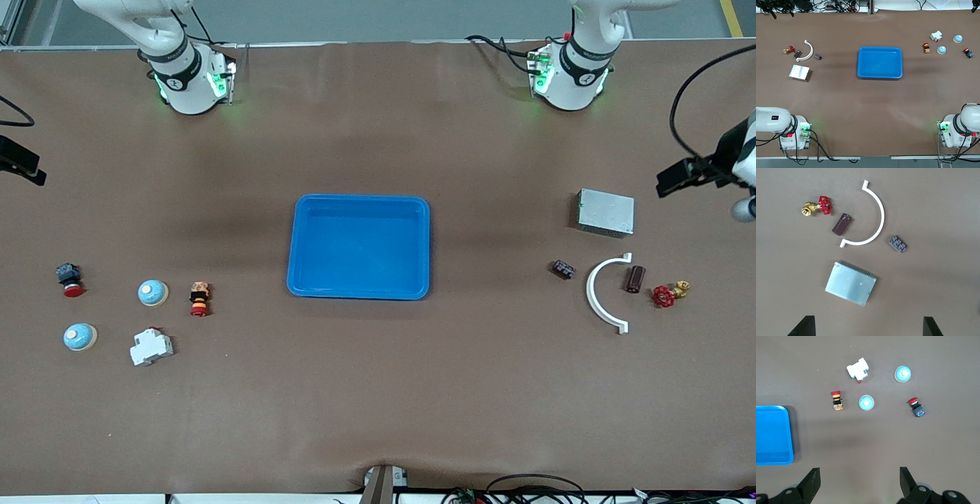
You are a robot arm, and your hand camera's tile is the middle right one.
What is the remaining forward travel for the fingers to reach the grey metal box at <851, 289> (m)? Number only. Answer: 0.38
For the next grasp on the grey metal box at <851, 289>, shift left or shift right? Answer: left
